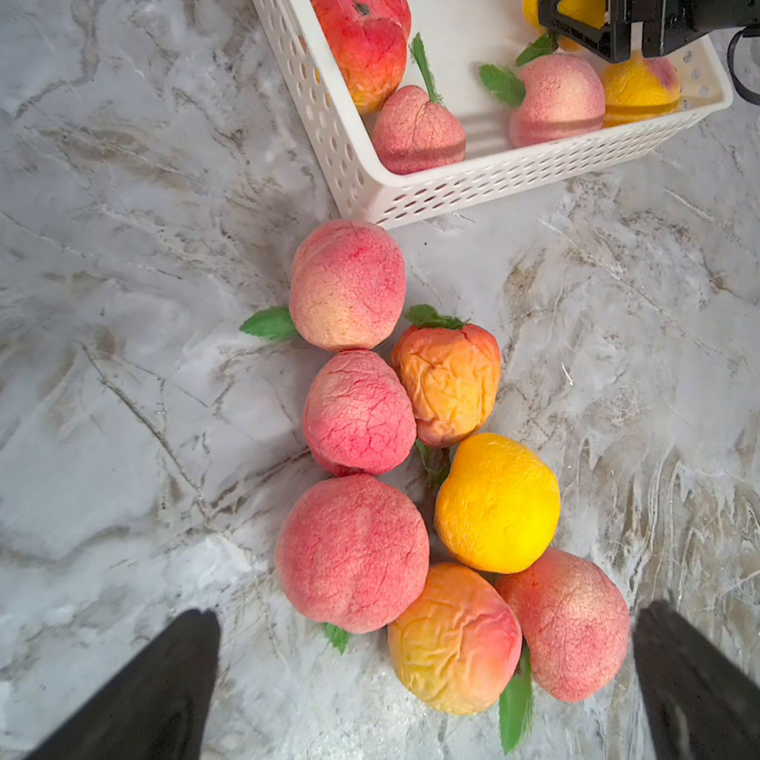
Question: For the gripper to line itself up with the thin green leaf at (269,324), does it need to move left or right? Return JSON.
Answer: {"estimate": "left"}

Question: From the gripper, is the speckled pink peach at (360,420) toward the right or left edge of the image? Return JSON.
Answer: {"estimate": "left"}

